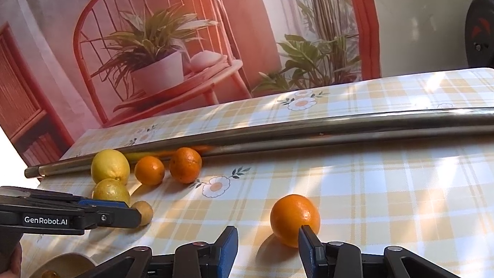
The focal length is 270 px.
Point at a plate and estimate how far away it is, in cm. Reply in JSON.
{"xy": [68, 265], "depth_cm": 21.3}
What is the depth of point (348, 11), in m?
0.71
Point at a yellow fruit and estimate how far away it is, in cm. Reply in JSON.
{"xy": [110, 190], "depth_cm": 26.3}
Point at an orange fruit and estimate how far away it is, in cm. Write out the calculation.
Position in the image: (293, 211)
Edge pixels: (273, 233), (314, 205)
Apparent size = sqrt((314 - 273)^2 + (233 - 205)^2) = 50 px
Real size ≈ 3.5 cm
Depth = focal length * real size / apparent size = 270 * 3.5 / 50 = 18.9 cm
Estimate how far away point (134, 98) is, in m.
0.64
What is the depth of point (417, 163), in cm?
21.5
